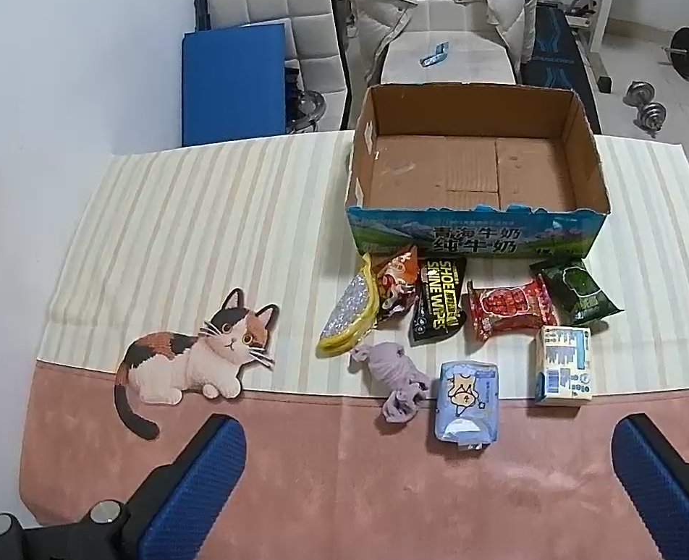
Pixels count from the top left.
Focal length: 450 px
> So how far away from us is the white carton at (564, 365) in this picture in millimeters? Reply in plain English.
The camera sees the white carton at (564, 365) at a depth of 479 millimetres.
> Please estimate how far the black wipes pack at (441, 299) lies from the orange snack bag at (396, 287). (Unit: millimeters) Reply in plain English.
The estimated distance from the orange snack bag at (396, 287) to the black wipes pack at (441, 299) is 62 millimetres.
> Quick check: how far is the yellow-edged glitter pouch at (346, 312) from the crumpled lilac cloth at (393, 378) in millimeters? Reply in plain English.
Measured in 3D, the distance from the yellow-edged glitter pouch at (346, 312) to the crumpled lilac cloth at (393, 378) is 110 millimetres.
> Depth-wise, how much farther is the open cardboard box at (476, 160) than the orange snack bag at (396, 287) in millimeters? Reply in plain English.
The distance from the camera to the open cardboard box at (476, 160) exceeds that to the orange snack bag at (396, 287) by 128 millimetres.
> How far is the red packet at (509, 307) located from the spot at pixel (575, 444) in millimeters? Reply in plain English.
The real-world distance between the red packet at (509, 307) and the spot at pixel (575, 444) is approximately 197 millimetres.
